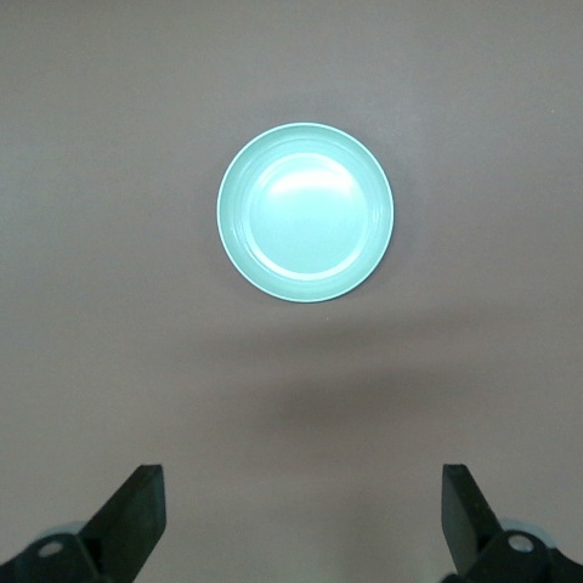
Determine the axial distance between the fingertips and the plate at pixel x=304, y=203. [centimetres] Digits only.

38.8

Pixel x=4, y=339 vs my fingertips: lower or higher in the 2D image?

higher

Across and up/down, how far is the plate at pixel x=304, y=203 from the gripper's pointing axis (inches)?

left: 1.0; up: 5.3

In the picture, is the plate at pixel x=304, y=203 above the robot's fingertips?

yes

